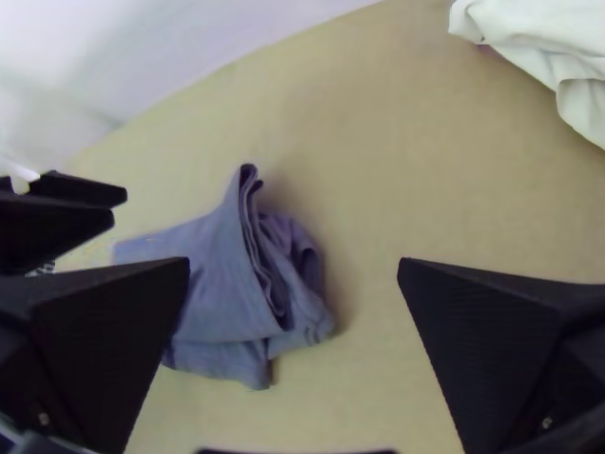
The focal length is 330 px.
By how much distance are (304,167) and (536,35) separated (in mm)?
242

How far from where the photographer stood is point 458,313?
2.90 inches

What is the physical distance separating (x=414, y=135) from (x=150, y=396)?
0.463m

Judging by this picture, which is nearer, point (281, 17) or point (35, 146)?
point (281, 17)

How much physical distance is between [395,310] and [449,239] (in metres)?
0.071

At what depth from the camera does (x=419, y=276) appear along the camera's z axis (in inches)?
3.77

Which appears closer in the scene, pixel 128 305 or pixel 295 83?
pixel 128 305

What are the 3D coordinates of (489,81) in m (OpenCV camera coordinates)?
(0.168, -0.123, 0.234)

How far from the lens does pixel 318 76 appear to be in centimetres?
33.4

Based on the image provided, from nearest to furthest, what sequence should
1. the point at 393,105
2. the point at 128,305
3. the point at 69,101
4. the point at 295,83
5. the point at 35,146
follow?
the point at 128,305 → the point at 393,105 → the point at 295,83 → the point at 69,101 → the point at 35,146

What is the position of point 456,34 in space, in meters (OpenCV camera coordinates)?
(0.128, -0.152, 0.211)

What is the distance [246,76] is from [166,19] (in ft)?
0.626

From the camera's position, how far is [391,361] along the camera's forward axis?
0.799 ft

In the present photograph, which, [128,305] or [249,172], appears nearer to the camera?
[128,305]

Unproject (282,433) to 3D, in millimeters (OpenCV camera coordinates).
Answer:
(-19, 207, 278)

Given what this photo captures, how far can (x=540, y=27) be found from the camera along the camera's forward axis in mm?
144

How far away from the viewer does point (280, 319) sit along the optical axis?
0.868ft

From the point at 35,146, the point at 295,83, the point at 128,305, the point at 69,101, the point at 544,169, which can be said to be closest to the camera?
the point at 128,305

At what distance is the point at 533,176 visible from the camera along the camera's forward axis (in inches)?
8.17

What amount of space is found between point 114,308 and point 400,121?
27.4 cm

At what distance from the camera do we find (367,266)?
27.0cm

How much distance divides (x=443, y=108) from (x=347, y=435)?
0.987ft

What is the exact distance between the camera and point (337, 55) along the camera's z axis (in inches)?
12.81
